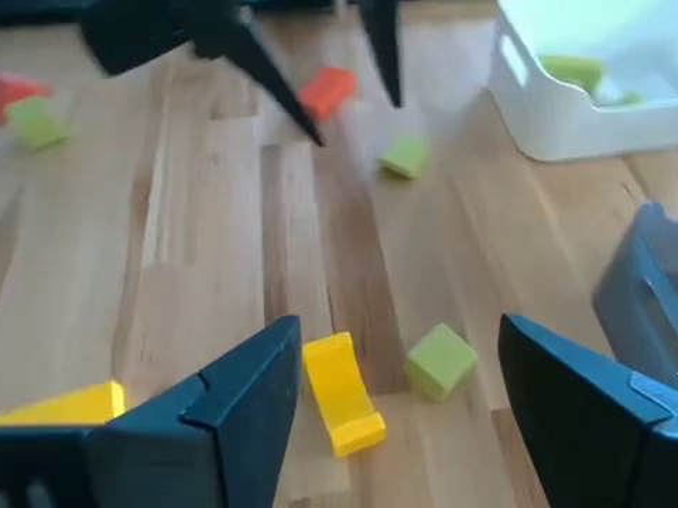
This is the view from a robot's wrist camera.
Q: What lateral offset separates the red block at (329, 89) from the gripper's fingertips (millimeters)? Positive means right.
A: -42
Q: Depth reading at the red block at (329, 89) (millimeters)?
A: 429
Q: Tell me the horizontal and vertical moves to align the end effector with the green cube at (439, 364). In millimeters, please. Positive means right and up.
A: +34, -96
Q: Horizontal and vertical move so the jaws point at the yellow arch block at (355, 422) (millimeters)? Use signs: + is right and up.
A: -15, -124
Q: How far do you have to raise or lower the gripper, in its own frame, to point straight at the red block at (329, 89) (millimeters)? Count up as positive.
A: +51
Q: Given the gripper's current pointing direction, how far ahead of the fingertips is the yellow arch block at (355, 422) (millimeters)?
A: 113
